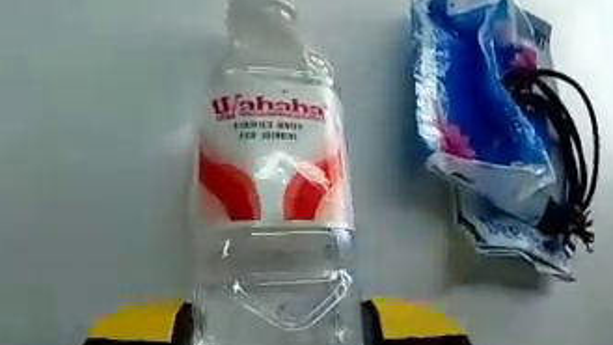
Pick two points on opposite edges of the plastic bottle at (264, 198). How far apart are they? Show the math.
Real span ≈ 4.5 cm
Edges: (196, 197), (348, 200)
Span in pixels = √((348 - 196)² + (200 - 197)²) = 152 px
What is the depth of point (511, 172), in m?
0.162
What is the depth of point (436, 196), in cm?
19.4
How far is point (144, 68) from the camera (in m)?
0.179
